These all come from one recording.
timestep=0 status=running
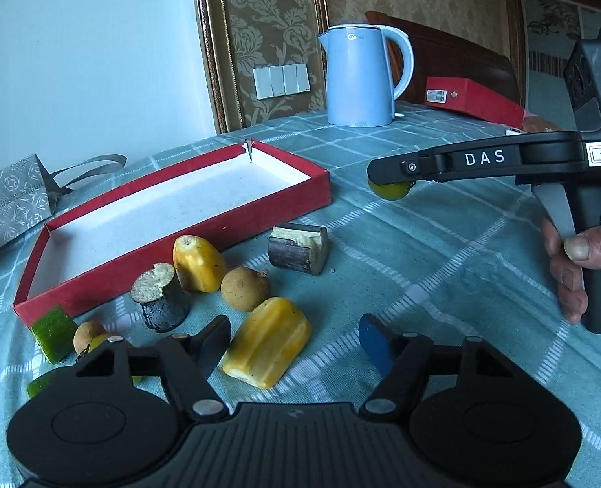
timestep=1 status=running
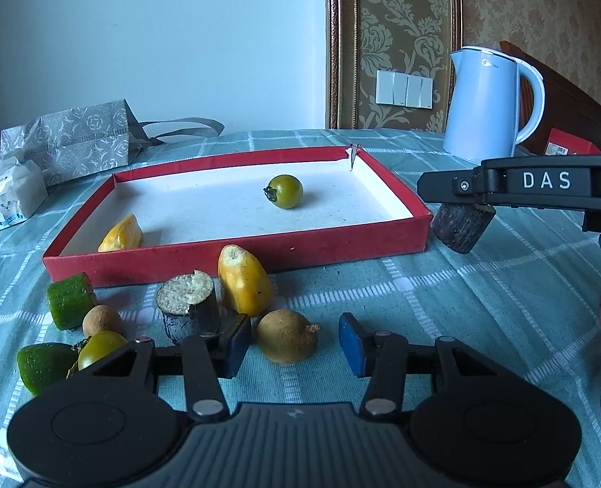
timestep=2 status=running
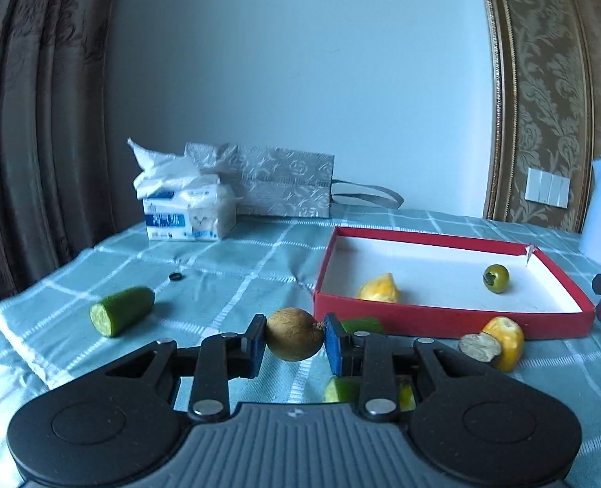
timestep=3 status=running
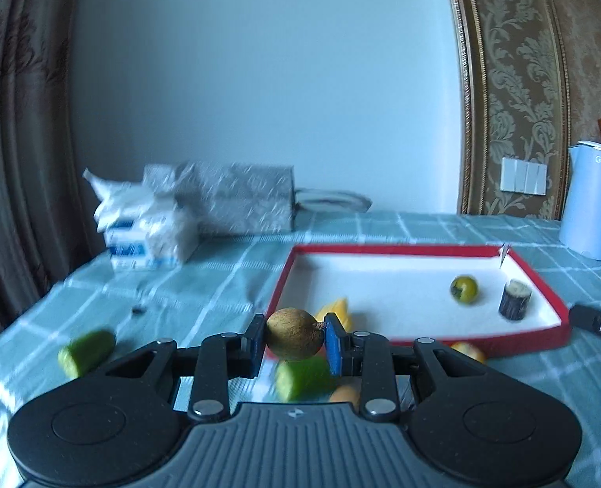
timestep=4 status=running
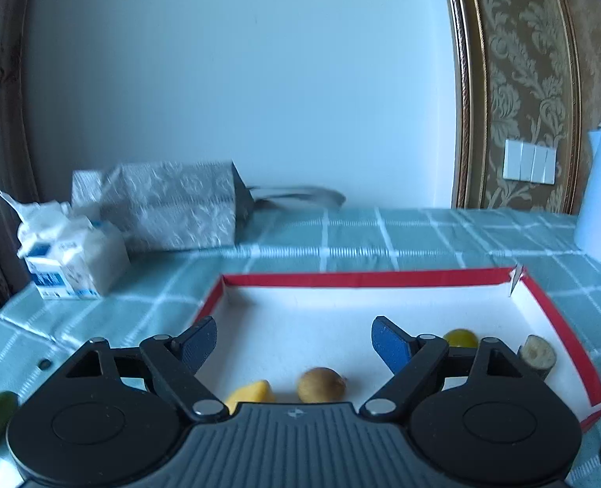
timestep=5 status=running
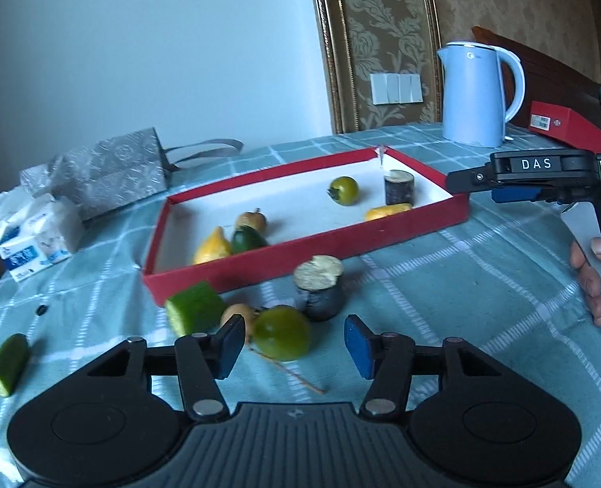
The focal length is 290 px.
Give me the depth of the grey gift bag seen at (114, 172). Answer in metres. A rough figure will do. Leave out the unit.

0.43

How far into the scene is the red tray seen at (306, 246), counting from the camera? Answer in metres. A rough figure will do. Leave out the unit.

0.23

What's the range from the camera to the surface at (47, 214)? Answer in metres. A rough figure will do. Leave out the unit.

0.30

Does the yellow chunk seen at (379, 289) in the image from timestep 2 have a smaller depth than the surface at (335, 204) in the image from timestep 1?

yes

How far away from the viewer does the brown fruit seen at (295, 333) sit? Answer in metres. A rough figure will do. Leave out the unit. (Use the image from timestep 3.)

0.13

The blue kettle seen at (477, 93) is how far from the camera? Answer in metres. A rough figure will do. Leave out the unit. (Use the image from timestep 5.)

0.48

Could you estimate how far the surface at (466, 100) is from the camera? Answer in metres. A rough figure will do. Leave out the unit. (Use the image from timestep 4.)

0.47

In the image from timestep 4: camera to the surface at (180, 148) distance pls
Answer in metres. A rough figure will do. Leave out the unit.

0.66

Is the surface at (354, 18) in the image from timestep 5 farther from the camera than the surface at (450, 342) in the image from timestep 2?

yes

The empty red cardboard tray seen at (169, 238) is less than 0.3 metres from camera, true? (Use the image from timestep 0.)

yes

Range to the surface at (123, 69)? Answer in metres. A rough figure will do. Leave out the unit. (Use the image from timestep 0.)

0.55

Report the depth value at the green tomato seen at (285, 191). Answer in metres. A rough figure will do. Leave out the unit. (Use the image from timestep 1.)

0.27

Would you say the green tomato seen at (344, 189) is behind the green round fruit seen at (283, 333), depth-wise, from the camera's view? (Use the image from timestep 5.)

yes

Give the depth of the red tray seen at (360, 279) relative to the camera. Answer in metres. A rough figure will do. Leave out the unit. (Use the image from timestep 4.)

0.28

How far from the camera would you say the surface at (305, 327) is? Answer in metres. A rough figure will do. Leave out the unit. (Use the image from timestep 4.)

0.25

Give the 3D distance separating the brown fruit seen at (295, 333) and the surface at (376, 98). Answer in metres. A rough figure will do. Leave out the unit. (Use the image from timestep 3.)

0.74

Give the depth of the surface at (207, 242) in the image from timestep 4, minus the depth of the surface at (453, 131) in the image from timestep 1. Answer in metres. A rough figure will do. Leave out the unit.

-0.10

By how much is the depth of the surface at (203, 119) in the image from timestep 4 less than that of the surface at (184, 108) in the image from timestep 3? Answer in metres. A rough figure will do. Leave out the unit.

0.12

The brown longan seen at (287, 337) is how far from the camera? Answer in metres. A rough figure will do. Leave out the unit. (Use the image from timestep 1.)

0.14

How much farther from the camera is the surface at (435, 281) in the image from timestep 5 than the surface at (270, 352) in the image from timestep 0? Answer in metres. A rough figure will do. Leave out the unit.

0.08

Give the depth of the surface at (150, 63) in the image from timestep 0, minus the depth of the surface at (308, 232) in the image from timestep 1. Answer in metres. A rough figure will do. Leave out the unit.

0.39

